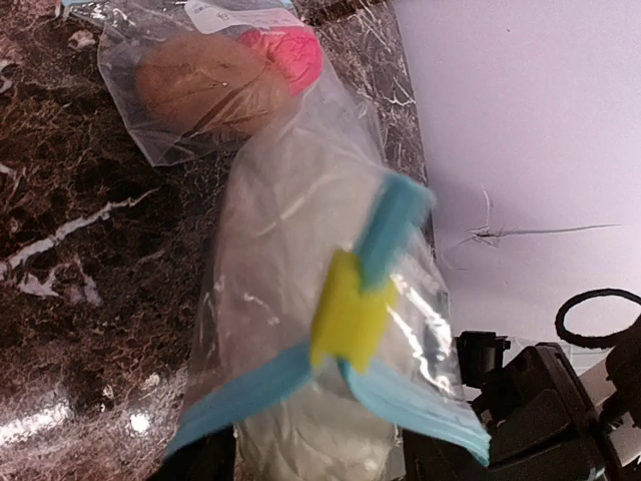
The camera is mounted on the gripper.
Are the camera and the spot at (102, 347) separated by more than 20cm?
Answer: No.
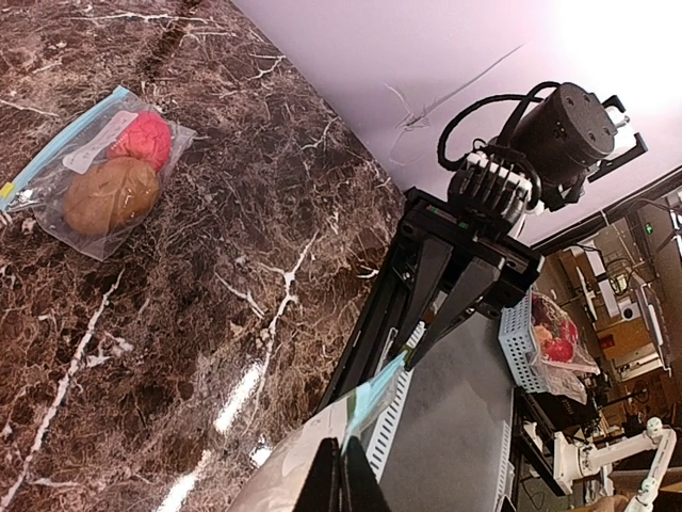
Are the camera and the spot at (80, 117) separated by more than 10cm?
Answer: Yes.
